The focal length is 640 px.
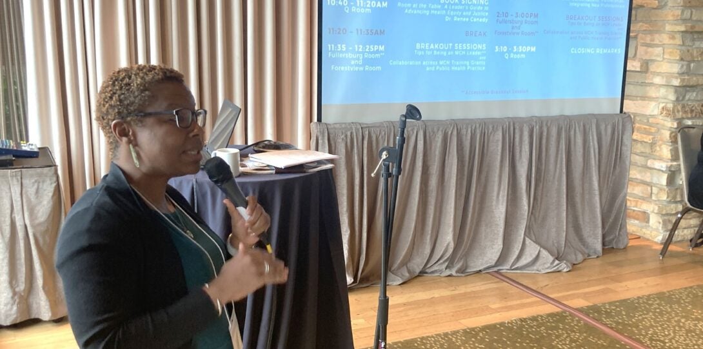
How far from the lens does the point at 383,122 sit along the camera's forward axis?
3.33 metres

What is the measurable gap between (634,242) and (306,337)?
9.49ft

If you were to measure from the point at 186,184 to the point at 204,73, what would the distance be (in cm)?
110

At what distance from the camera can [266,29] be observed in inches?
123

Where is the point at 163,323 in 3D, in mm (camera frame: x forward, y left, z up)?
(1100, 325, -258)

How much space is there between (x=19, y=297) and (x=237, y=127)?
122 cm

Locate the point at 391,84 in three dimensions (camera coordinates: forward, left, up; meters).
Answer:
(3.34, -0.21, 0.47)

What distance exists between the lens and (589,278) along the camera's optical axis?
3598mm

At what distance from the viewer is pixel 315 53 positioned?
328cm

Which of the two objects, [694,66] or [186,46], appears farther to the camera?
[694,66]

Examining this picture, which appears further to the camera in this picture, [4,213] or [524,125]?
[524,125]

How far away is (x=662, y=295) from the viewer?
333 cm

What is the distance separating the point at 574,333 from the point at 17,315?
2.43 metres

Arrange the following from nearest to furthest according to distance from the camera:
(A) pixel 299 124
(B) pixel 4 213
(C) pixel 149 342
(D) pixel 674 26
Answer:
(C) pixel 149 342
(B) pixel 4 213
(A) pixel 299 124
(D) pixel 674 26

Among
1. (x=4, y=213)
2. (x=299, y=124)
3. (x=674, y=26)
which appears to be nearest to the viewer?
(x=4, y=213)

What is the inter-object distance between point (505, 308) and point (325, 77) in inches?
57.3

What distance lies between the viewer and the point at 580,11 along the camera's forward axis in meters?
3.73

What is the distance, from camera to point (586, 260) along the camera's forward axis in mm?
3900

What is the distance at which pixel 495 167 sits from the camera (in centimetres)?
363

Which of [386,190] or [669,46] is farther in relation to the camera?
[669,46]

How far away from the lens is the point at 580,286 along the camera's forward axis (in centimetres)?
346

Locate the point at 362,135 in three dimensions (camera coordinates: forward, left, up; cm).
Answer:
(328, -6, 20)

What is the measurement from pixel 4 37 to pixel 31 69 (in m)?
0.20
